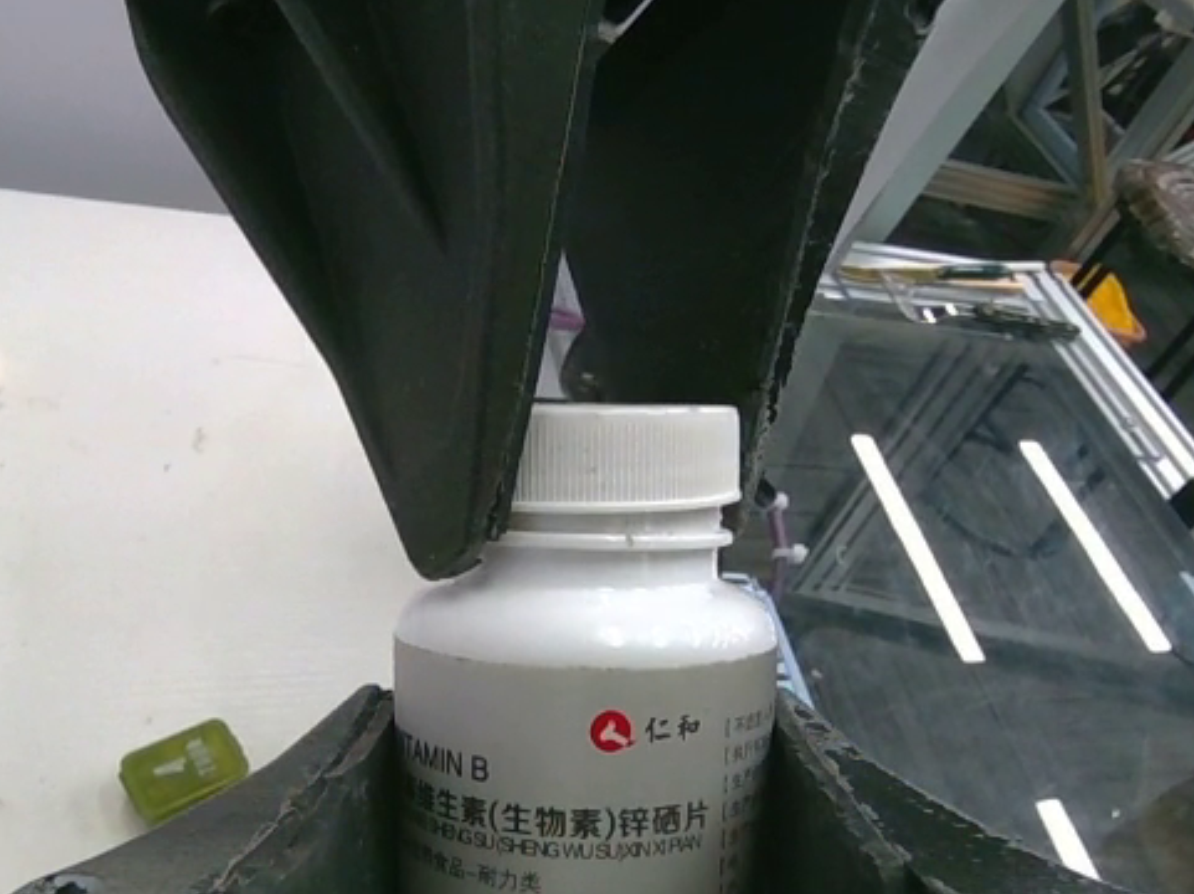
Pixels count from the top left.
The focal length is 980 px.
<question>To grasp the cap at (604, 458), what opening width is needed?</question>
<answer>That'd be about 1.1 centimetres.</answer>
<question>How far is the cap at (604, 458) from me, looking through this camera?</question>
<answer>Around 10.6 centimetres.</answer>
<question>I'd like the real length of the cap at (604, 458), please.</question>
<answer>Roughly 2.6 centimetres.</answer>
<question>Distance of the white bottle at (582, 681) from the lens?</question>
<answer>Depth: 10.5 centimetres.</answer>
